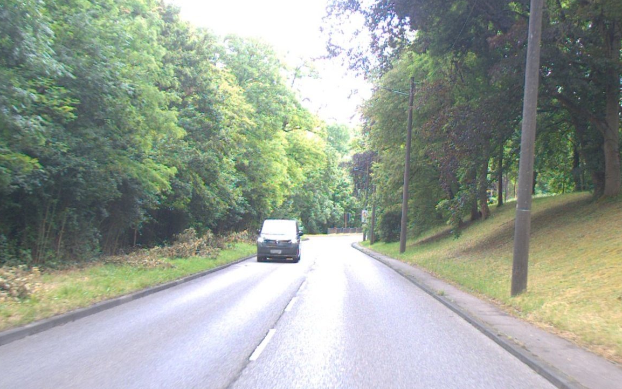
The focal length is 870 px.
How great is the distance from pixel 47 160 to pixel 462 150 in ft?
59.2

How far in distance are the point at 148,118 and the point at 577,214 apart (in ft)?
56.3

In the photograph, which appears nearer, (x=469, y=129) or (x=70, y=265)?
(x=70, y=265)

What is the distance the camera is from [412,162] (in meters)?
51.7

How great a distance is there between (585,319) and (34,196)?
15.1 meters

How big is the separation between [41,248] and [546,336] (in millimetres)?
15156

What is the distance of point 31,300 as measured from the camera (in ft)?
48.4

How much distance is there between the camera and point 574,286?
1772 cm

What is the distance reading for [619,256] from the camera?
1976 cm

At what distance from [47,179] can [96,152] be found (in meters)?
2.41

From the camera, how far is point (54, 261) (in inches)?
926

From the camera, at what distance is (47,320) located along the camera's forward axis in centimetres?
1326

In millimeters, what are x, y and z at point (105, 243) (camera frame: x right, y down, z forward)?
(-6810, 1568, 29615)

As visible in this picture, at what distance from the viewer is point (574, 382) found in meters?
8.27

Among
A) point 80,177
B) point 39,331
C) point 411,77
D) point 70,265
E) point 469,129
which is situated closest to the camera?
point 39,331

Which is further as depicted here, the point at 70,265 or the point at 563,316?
the point at 70,265

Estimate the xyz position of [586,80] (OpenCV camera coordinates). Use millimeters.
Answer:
(10938, -4318, 33970)

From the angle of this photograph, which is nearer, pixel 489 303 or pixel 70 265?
pixel 489 303

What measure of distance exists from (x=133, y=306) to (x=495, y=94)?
2132 centimetres

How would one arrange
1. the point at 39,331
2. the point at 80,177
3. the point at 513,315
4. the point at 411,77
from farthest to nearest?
the point at 411,77 > the point at 80,177 > the point at 513,315 > the point at 39,331

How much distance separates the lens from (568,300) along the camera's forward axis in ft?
52.1

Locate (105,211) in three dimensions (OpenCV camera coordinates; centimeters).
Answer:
(-625, 51, 2726)

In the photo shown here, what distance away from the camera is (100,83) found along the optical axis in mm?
23678
